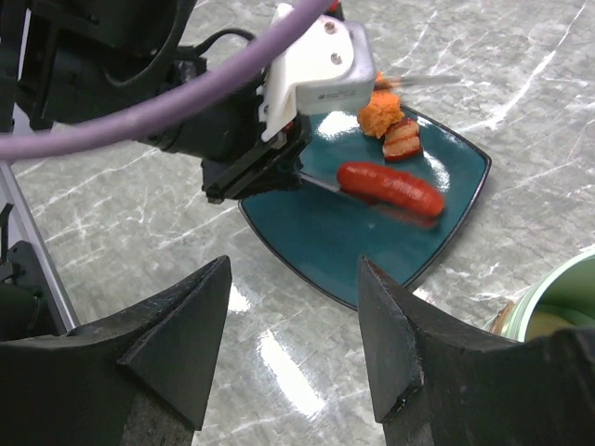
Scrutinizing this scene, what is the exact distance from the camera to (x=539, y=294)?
0.459 feet

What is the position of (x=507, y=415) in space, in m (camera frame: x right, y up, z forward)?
(0.024, -0.023, 0.042)

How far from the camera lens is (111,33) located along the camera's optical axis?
161mm

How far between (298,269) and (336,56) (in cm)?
18.7

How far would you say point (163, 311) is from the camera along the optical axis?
89 millimetres

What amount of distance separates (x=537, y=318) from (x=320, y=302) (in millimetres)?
164

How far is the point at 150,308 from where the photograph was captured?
0.300 ft

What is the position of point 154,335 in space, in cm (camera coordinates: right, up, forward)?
(-3.2, -2.4, 7.7)

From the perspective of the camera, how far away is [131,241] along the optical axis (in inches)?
16.28

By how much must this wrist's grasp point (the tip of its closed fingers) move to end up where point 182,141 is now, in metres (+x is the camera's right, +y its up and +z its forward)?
(-0.069, 0.067, 0.074)

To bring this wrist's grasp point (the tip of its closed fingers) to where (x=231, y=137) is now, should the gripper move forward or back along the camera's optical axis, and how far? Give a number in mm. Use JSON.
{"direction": "forward", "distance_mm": 86}

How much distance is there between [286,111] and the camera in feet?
0.66

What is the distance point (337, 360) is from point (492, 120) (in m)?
0.26

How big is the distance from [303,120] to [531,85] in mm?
251

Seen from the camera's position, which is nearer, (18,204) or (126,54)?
(126,54)

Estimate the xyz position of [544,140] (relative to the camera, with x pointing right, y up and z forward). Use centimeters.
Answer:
(21.0, 7.0, 31.7)

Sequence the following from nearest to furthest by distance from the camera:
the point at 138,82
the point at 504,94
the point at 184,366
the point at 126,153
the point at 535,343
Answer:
the point at 535,343, the point at 184,366, the point at 138,82, the point at 504,94, the point at 126,153

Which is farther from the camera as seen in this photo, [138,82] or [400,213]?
[400,213]

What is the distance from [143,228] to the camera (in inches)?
16.36

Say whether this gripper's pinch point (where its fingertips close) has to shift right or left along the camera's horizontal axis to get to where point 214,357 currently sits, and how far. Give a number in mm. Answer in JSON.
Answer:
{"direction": "left", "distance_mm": 25}

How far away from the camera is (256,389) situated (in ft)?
1.02

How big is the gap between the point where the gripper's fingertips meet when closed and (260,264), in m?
0.21

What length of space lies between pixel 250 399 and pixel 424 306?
26.4 cm

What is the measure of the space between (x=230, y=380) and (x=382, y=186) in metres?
0.21

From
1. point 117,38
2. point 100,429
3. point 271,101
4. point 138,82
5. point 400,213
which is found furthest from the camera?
point 400,213

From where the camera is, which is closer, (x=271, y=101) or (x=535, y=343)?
(x=535, y=343)

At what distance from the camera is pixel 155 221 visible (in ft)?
1.36
